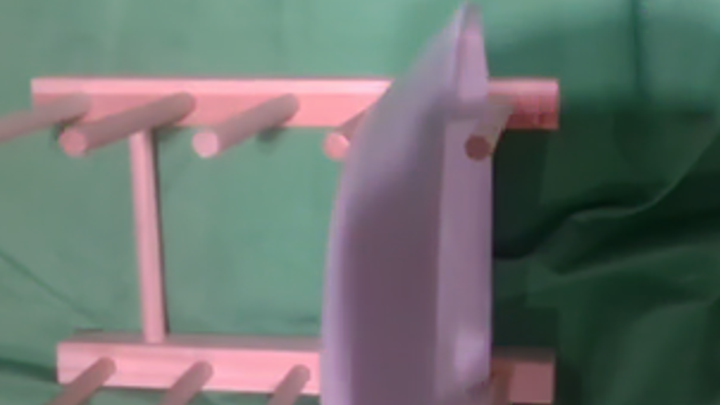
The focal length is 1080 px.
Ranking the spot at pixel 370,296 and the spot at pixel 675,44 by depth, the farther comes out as the spot at pixel 675,44.
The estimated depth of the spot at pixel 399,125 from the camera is 294 mm.
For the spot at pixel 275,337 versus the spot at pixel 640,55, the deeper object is the spot at pixel 275,337.
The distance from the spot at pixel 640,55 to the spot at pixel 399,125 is 150 mm.
